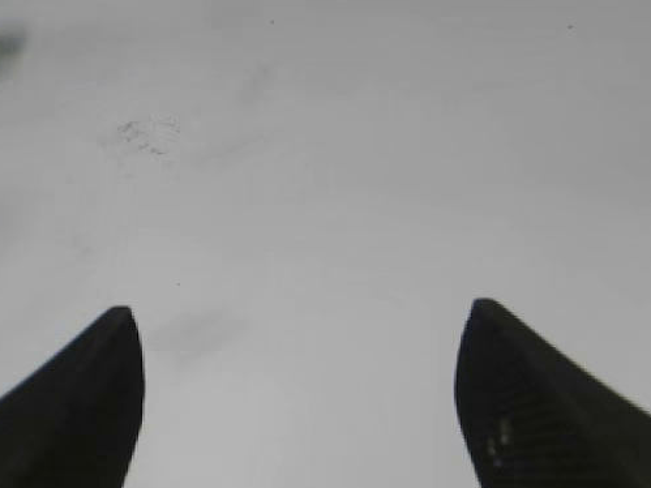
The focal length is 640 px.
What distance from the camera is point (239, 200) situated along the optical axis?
0.432 m

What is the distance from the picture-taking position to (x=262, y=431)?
1.117ft

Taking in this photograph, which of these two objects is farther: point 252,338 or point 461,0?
point 461,0

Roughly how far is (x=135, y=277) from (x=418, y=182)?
193 mm

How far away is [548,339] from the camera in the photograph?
0.351 metres

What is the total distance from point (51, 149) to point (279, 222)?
20.1cm

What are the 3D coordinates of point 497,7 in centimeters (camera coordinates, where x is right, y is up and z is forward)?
(13.9, 19.1, 51.7)

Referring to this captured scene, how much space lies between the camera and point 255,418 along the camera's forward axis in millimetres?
344

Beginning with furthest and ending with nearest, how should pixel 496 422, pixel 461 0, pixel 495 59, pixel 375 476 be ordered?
pixel 461 0
pixel 495 59
pixel 375 476
pixel 496 422

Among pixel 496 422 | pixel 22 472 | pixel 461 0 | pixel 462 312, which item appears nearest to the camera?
pixel 22 472

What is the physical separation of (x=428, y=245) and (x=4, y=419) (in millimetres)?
332

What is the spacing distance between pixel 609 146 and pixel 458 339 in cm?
17.2

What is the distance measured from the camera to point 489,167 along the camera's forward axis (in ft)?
1.385

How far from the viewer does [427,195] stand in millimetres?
416

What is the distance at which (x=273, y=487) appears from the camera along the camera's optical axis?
1.062 ft

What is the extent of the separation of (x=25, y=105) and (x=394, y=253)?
1.108ft

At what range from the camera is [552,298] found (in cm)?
36.4

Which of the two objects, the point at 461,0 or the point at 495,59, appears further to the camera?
the point at 461,0

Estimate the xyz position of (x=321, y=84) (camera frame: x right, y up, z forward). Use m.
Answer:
(-0.003, 0.124, 0.491)

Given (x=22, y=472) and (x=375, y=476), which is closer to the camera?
(x=22, y=472)

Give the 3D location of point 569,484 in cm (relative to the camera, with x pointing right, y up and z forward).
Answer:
(3.1, -3.0, 8.3)

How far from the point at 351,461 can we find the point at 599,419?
25.9 cm

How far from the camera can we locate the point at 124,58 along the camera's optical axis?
21.29 inches
